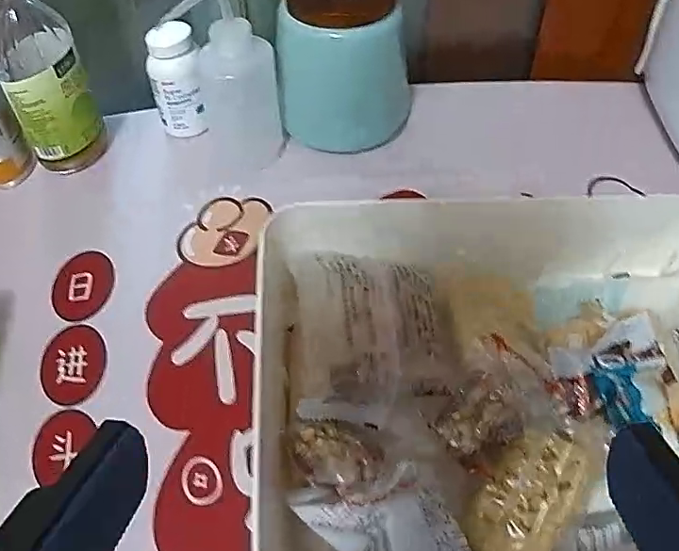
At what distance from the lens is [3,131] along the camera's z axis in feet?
1.45

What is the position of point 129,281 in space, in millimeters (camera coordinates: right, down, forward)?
(-161, 5, 425)

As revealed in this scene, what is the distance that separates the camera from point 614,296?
38.2 cm

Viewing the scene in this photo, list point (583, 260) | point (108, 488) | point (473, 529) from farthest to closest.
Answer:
point (583, 260) → point (473, 529) → point (108, 488)

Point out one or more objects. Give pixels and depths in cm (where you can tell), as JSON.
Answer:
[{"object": "squeeze bottle", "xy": [239, 87], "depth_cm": 42.0}, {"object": "teal jar", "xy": [342, 72], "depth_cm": 42.1}, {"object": "clear bottle", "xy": [41, 82]}, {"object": "white pill bottle", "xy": [177, 82], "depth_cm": 45.3}]

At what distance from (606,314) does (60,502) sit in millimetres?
365

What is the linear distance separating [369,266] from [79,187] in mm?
291

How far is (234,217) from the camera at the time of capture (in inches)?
17.96

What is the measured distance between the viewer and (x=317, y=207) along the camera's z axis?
346 mm

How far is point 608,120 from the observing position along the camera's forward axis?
51.6 cm

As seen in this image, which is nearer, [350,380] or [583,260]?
[350,380]

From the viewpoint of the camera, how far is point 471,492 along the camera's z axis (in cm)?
30.1

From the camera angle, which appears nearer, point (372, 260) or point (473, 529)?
point (473, 529)

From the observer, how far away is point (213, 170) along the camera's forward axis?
486 millimetres

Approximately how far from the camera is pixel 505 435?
1.028 ft

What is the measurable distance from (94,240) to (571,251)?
36.9cm

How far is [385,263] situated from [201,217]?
0.558 feet

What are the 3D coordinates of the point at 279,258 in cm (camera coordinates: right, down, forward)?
(-3.6, -1.0, 35.0)
